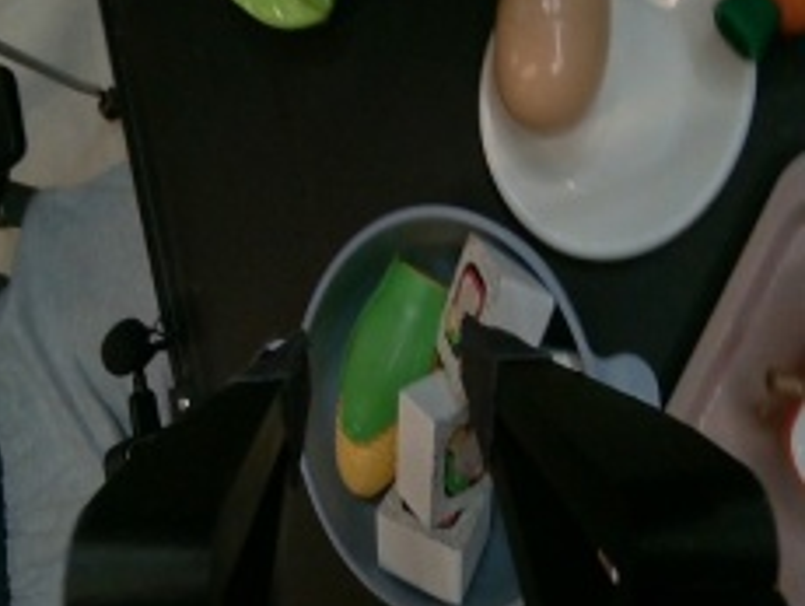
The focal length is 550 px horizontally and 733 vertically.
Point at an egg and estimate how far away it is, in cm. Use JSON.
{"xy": [551, 33], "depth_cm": 19.4}
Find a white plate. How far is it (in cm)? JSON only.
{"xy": [666, 127], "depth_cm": 20.9}
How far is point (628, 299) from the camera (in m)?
0.220
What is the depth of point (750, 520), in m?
0.071
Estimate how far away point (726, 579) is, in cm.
7.1
